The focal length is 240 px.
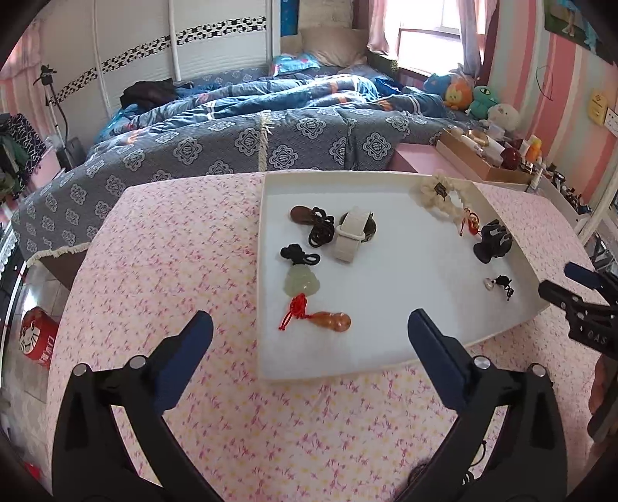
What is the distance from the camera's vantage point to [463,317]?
0.20 meters

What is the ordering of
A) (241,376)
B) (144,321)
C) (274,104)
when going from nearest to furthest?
(241,376), (144,321), (274,104)

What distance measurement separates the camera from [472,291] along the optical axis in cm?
22.2

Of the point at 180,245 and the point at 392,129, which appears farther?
the point at 392,129

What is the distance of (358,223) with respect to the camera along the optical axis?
0.23m

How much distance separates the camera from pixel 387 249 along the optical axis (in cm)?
25.7

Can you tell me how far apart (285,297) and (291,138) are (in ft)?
1.69

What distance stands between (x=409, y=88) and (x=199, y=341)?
1.76 meters

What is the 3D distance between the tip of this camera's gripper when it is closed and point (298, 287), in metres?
0.09

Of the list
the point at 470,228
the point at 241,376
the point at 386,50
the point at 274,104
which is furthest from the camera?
the point at 386,50

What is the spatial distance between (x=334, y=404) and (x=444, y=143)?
0.77 metres

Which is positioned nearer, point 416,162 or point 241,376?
point 241,376

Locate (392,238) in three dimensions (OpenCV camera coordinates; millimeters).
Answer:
(98, -10, 268)

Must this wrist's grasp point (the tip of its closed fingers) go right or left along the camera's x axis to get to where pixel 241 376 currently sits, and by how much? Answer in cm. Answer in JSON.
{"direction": "left", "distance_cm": 5.3}

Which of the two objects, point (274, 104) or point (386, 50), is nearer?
point (274, 104)

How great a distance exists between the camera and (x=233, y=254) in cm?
24.7

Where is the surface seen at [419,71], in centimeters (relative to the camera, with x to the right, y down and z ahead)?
(81.8, -128.6, 126.4)

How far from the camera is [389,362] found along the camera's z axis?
0.18m

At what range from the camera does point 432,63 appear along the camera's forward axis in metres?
1.26

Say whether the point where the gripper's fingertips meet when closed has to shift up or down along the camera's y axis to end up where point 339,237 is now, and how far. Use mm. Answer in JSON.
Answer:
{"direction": "up", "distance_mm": 43}

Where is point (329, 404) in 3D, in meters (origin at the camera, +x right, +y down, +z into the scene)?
(0.016, 0.122, 0.155)

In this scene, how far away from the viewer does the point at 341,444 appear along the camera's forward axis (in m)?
0.13

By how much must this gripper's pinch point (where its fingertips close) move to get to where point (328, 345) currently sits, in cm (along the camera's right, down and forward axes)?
(1.7, 4.8, 5.7)

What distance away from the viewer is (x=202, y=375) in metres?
0.16

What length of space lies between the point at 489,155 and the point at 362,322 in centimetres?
62.1

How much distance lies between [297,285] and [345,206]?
0.13 metres

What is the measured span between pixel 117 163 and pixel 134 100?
1.53 meters
